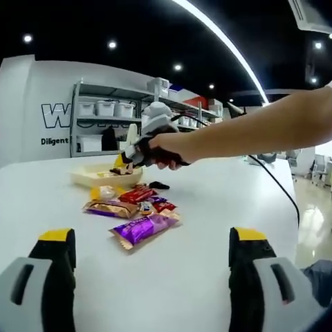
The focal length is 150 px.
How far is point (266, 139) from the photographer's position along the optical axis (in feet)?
0.65

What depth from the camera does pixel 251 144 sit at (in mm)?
217

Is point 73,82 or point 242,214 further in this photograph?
point 73,82

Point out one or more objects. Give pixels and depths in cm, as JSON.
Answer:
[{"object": "purple packet", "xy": [144, 230], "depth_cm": 15.2}, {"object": "pale yellow container", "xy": [89, 179], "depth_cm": 28.8}]

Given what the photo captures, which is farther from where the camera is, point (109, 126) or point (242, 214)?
point (109, 126)

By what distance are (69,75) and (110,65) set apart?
3.116 feet

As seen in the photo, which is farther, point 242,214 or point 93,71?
point 93,71

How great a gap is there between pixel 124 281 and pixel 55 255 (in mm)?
63

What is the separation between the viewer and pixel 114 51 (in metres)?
2.21

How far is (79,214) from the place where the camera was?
0.19 meters

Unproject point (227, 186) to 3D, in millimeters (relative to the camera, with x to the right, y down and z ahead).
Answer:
(169, 55, 374)

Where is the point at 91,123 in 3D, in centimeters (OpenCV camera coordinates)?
(-137.1, -80.0, 239.1)

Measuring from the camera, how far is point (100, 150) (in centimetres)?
218.5

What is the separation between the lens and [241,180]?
0.43 metres

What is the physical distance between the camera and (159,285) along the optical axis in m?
0.09

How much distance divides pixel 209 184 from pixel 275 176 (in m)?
0.37

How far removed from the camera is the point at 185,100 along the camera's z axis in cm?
397.4

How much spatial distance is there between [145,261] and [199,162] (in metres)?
0.72
